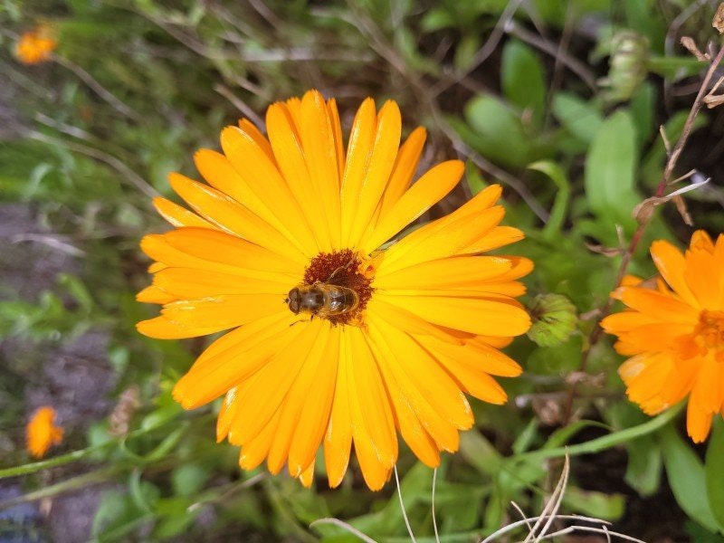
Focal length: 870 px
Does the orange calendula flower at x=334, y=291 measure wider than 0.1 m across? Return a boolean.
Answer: false
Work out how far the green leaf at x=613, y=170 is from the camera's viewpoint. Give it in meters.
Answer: 0.178 m
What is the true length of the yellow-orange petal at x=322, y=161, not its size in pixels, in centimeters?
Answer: 2.6 cm
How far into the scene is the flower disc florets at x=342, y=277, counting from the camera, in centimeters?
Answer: 15.3 cm
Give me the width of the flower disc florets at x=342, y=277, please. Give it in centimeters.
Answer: 1.1 cm
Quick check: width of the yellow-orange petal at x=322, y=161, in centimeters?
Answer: 0.5 cm
